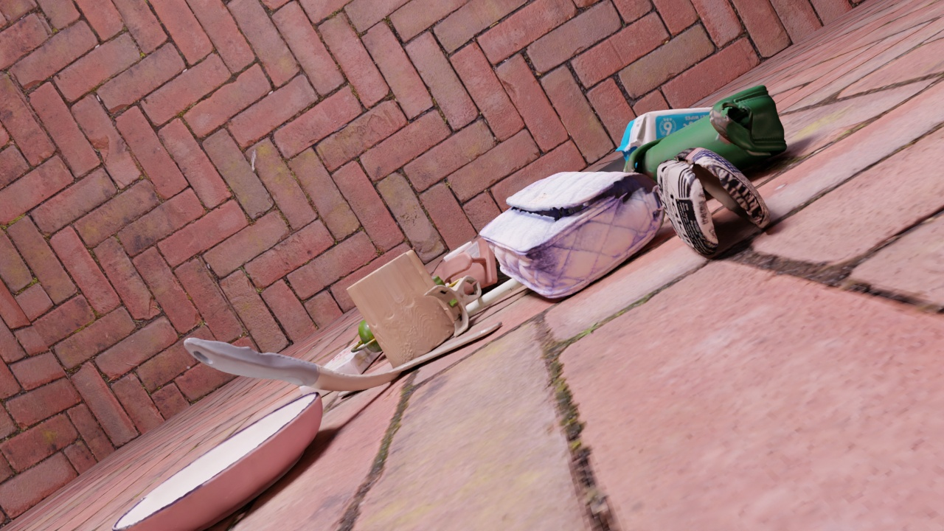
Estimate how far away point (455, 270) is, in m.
1.012
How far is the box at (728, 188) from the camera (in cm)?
48.7
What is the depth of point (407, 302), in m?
0.729
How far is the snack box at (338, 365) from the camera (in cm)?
92.8
